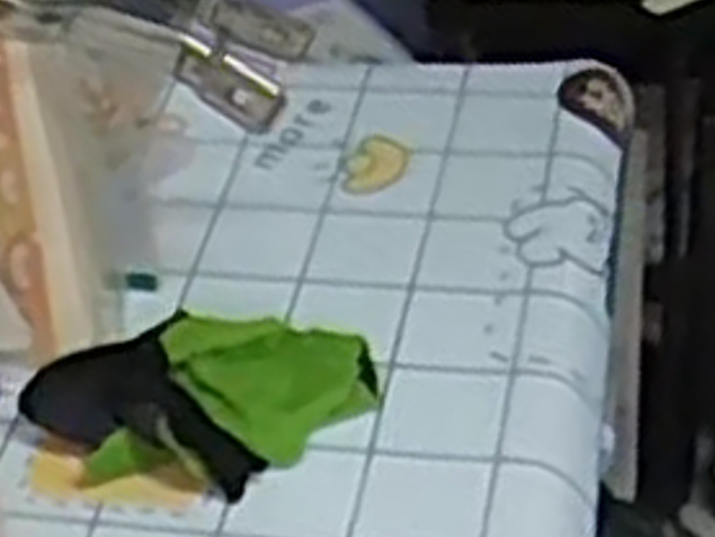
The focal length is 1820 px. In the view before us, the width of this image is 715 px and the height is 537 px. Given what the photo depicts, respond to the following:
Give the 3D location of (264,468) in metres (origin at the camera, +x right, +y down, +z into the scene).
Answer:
(-0.036, 0.077, 0.703)

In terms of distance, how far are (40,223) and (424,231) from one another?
0.198m

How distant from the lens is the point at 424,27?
1453 millimetres

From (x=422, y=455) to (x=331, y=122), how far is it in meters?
0.235

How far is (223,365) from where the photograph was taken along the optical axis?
71.4cm

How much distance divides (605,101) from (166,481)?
0.329 meters

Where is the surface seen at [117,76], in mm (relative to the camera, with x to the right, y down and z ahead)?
(-97, -78, 731)

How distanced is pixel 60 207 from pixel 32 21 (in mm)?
87

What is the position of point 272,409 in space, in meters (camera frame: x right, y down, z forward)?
(-0.034, 0.055, 0.714)

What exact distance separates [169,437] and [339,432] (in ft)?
0.225

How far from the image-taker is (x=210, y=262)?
0.812 m

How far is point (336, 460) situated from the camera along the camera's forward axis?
0.711 metres

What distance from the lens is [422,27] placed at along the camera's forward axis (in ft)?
4.775

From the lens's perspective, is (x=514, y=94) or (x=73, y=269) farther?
(x=514, y=94)

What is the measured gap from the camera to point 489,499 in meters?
0.689

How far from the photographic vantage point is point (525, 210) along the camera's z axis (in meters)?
0.829

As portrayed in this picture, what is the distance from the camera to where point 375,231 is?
2.719 ft

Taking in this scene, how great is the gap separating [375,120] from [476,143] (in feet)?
0.169

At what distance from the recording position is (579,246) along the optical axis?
2.659 ft
